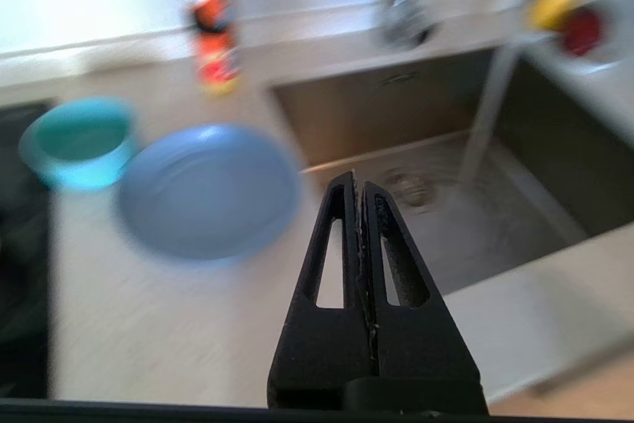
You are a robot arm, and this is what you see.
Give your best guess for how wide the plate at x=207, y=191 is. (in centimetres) 20.9 centimetres
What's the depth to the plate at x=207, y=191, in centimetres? 49.9 centimetres
